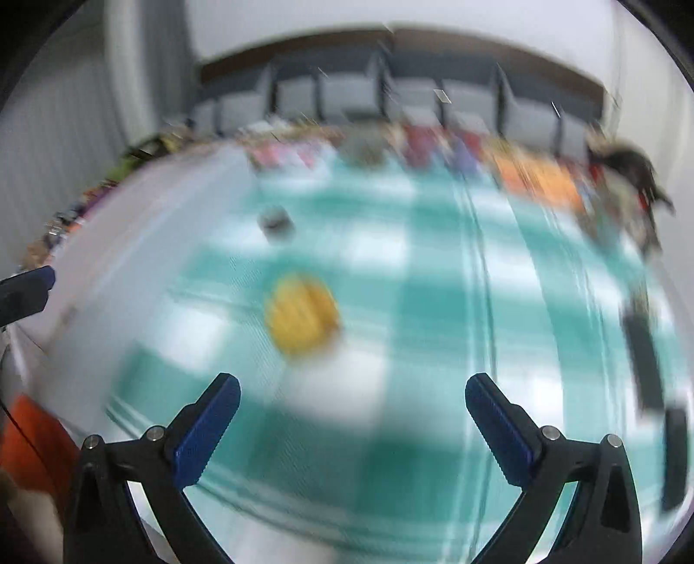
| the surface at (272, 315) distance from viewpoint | 20.6 cm |
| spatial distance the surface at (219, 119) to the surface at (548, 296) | 166.7 cm |
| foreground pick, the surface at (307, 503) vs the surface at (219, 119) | the surface at (307, 503) |
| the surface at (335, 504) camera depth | 14.8 cm |
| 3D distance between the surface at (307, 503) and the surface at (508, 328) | 24.0 cm |
